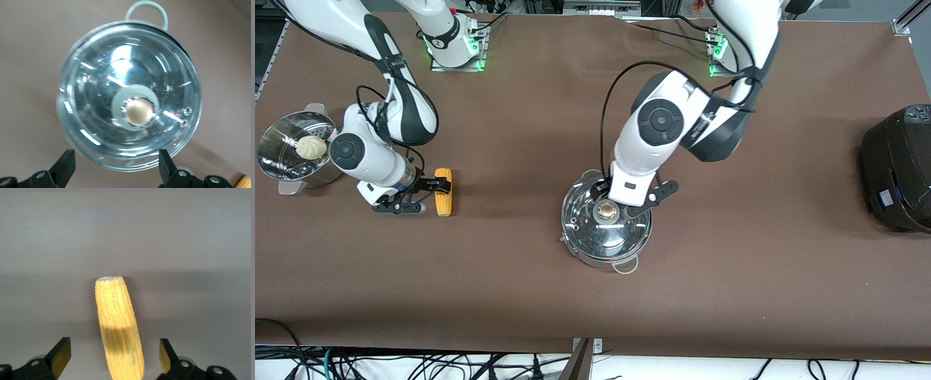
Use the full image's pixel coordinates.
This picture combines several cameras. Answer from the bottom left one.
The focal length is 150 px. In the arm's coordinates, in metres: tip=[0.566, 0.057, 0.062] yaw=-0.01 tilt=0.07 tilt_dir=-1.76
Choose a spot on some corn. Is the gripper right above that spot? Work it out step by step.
Corn: at (117, 329)
Spot straight below the gripper: (117, 333)
Gap right in the image ≈ 0.000 m
Gap up in the image ≈ 0.004 m
Image right, in the arm's axes = (cos(yaw), sin(yaw)) = (cos(-0.01), sin(-0.01)) = (1.000, -0.010)
Image up, in the arm's axes = (-sin(yaw), cos(yaw)) = (0.010, 1.000)
Move = gap right × image right + gap up × image up = 0.000 × (1.000, -0.010) + 0.004 × (0.010, 1.000) = (0.000, 0.004) m
Target = tip + move = (0.566, 0.057) + (0.000, 0.004) = (0.566, 0.061) m
Distance to move = √(0.000² + 0.004²) = 0.004 m
Lined up (within 0.02 m)? 0.004 < 0.02, so yes
